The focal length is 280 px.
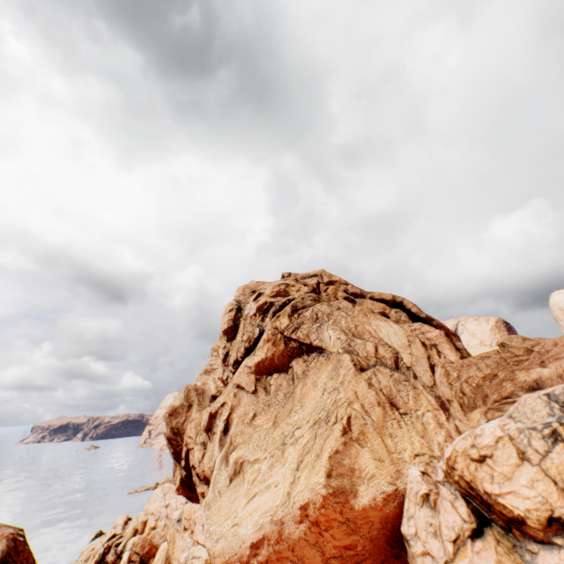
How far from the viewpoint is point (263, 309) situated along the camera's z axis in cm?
2808

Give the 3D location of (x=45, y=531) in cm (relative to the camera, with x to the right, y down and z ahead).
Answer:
(-4893, 5166, 5831)

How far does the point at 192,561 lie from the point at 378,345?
2775 centimetres

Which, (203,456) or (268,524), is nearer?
(268,524)

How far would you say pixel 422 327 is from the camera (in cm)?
3019

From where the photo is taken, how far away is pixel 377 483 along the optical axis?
16.0 meters

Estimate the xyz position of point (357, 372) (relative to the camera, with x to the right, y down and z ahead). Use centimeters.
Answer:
(572, 685, 2139)

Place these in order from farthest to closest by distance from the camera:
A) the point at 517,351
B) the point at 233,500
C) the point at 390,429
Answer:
the point at 517,351 > the point at 390,429 > the point at 233,500

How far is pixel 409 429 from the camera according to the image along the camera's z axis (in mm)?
18469

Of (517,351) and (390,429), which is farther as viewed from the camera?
(517,351)

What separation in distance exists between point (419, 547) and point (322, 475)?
5.21 m

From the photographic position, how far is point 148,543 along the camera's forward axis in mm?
39625

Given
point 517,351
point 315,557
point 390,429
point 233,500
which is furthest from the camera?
point 517,351

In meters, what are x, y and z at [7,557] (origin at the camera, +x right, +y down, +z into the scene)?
(-19.79, 19.85, 20.33)

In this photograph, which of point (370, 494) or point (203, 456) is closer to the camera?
point (370, 494)

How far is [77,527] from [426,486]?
259 feet

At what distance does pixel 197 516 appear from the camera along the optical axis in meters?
29.5

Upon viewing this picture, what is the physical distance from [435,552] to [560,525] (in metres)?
5.25

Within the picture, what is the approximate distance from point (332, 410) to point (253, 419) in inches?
252

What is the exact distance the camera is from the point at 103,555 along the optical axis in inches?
1629

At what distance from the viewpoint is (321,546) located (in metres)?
14.9

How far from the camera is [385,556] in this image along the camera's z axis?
15016 mm

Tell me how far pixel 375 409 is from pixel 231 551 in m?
11.4
